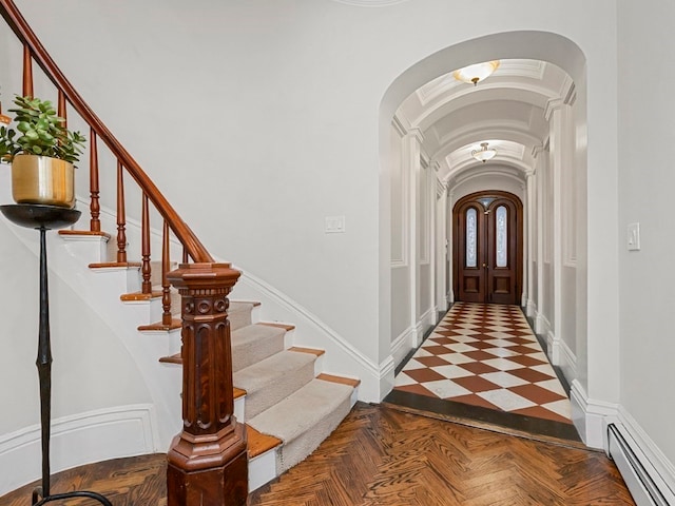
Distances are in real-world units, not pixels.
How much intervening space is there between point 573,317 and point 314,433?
221 cm

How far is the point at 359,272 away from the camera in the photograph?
2.39m

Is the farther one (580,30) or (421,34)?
(421,34)

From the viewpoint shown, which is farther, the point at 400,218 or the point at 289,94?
the point at 400,218

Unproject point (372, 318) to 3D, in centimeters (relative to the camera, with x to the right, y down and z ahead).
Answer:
(24, 46, 235)

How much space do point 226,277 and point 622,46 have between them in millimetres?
2191

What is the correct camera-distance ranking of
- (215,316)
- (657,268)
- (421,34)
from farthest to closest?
(421,34), (657,268), (215,316)

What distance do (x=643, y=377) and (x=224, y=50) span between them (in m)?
3.50

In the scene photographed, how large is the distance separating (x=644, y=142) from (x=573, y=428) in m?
1.57

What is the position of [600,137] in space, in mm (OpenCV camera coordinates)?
(1396, -613, 1807)

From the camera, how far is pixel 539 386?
2.63 m

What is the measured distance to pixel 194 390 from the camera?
1.13 m

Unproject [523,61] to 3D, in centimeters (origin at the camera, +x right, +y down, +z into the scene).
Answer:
(170, -175, 311)

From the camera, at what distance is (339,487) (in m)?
1.50

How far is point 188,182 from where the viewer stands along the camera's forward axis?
298 centimetres

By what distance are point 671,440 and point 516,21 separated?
218cm

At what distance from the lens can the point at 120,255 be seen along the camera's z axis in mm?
1706

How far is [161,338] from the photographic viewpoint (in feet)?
5.47

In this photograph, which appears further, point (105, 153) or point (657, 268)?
point (105, 153)

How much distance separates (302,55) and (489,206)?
20.4 feet

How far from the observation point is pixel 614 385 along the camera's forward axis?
1.76 m

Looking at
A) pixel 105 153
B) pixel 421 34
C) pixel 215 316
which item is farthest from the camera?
pixel 105 153

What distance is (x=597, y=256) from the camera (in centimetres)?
182
